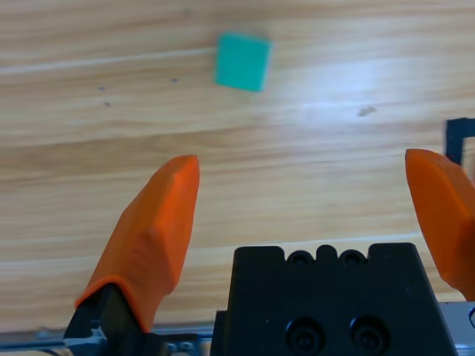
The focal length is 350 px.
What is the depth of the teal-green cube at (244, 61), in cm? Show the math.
Actual size: about 4.2 cm
Endpoints: (216, 58), (268, 65)
Apparent size = sqrt((268 - 216)^2 + (65 - 58)^2) = 52 px
Depth = focal length * actual size / apparent size = 350 * 4.2 / 52 = 28.3 cm
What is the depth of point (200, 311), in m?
0.432
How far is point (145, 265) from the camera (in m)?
0.092
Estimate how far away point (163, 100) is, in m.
0.333
